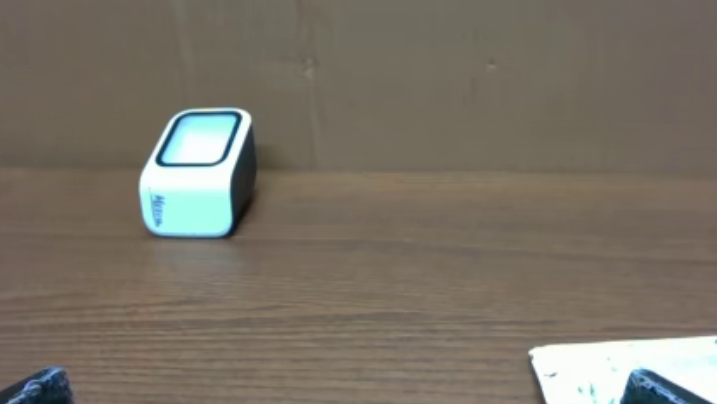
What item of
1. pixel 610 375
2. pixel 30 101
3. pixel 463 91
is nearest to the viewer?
pixel 610 375

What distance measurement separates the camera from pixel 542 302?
1.354 feet

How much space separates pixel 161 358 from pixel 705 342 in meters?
0.34

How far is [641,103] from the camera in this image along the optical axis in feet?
1.86

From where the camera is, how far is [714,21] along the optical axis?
1.723 feet

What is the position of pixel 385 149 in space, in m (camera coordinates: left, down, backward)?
(-0.030, -0.059, -0.636)

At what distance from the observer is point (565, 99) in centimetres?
57.9

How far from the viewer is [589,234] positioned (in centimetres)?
49.4

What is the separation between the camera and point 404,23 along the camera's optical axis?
1.884 feet

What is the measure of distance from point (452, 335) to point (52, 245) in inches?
15.42

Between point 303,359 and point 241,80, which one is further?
point 241,80

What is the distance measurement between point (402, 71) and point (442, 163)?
0.11 metres

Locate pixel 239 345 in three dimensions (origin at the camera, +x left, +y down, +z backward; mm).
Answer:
(82, 100, -389)

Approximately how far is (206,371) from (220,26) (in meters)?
0.39

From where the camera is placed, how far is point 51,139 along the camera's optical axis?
711 millimetres

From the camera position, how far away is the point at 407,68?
0.59 metres

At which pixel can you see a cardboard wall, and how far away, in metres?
[487, 6], 0.553 metres

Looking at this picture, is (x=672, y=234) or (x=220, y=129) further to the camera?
(x=220, y=129)
